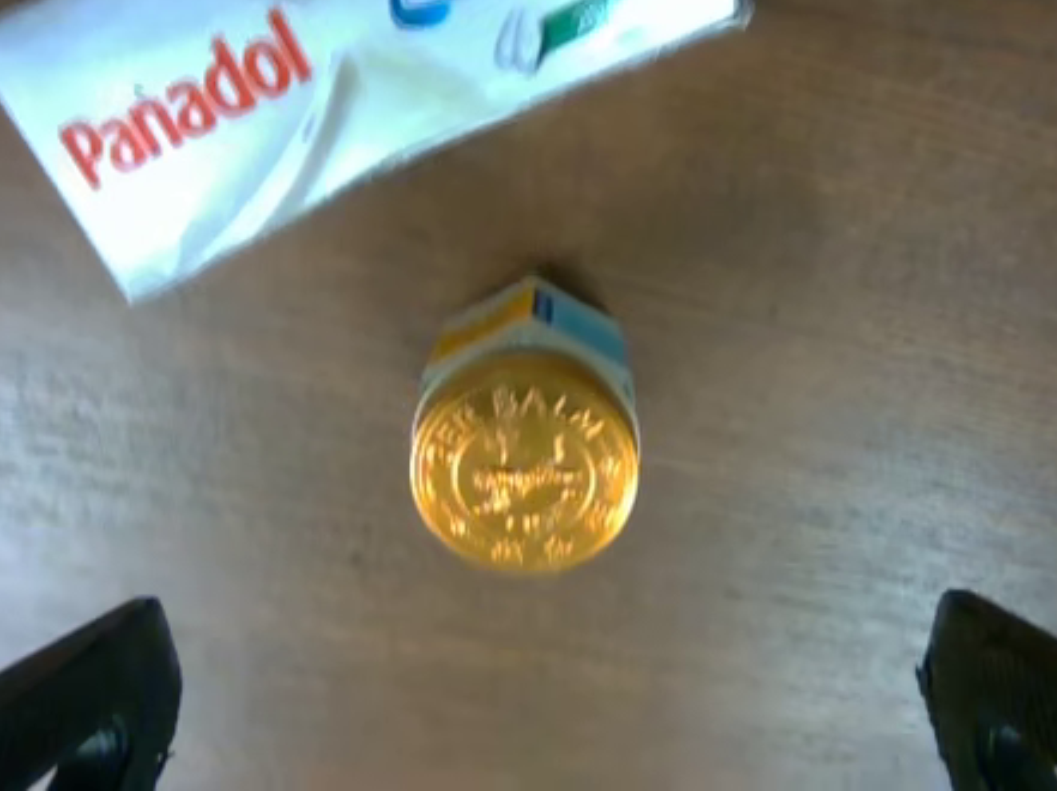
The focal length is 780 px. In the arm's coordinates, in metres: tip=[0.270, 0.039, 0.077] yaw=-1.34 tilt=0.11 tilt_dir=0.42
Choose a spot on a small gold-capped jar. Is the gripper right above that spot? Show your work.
Small gold-capped jar: pixel (526, 444)
Going straight down, the gripper lands at: (558, 488)
Error right in the image ≈ -0.005 m
Error up in the image ≈ 0.008 m
Image right, in the arm's axes = (cos(yaw), sin(yaw)) = (cos(-1.34), sin(-1.34)) = (0.229, -0.973)
Image up, in the arm's axes = (-sin(yaw), cos(yaw)) = (0.973, 0.229)
Move = error right · image right + error up · image up = -0.005 · (0.229, -0.973) + 0.008 · (0.973, 0.229) = (0.007, 0.007) m
New position = tip + move = (0.270, 0.039) + (0.007, 0.007) = (0.277, 0.046) m
Length of the move = √(0.007² + 0.007²) = 0.010 m
Lined up (within 0.02 m)? 0.010 < 0.02, so yes
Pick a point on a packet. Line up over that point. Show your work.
Packet: pixel (264, 61)
Going straight down, the gripper lands at: (558, 488)
Error right in the image ≈ -0.048 m
Error up in the image ≈ 0.067 m
Image right, in the arm's axes = (cos(yaw), sin(yaw)) = (cos(-1.34), sin(-1.34)) = (0.229, -0.973)
Image up, in the arm's axes = (-sin(yaw), cos(yaw)) = (0.973, 0.229)
Move = error right · image right + error up · image up = -0.048 · (0.229, -0.973) + 0.067 · (0.973, 0.229) = (0.054, 0.062) m
New position = tip + move = (0.270, 0.039) + (0.054, 0.062) = (0.324, 0.101) m
Length of the move = √(0.054² + 0.062²) = 0.082 m
Lined up before moving (within 0.02 m)? 0.082 ≥ 0.02, so no
